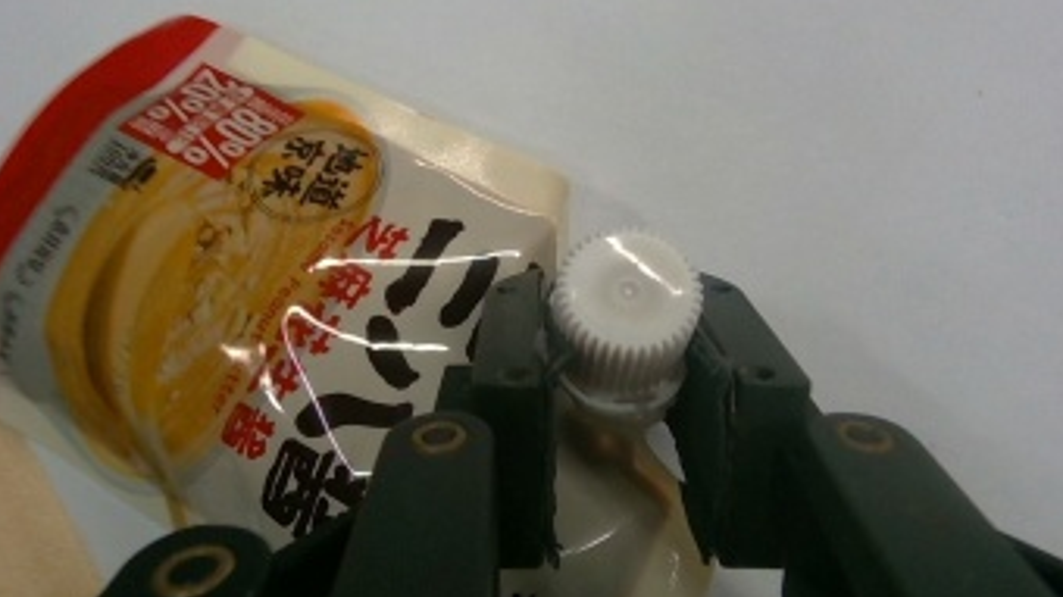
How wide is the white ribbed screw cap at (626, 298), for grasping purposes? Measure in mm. 18mm.
